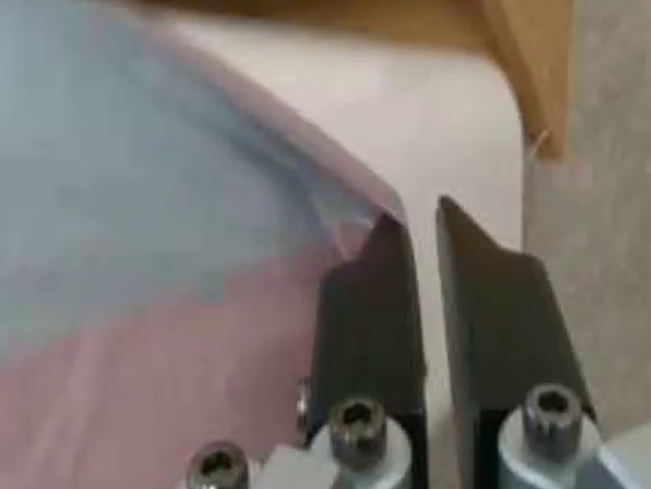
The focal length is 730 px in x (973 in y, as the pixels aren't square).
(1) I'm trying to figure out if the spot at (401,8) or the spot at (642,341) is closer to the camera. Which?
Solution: Should be the spot at (642,341).
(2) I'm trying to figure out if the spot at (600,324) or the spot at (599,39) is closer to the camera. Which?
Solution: Should be the spot at (600,324).
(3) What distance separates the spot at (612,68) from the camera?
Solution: Somewhere near 52.9cm.
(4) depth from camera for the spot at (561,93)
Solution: Estimated at 52.6cm.
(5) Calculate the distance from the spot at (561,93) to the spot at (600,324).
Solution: roughly 13.7cm
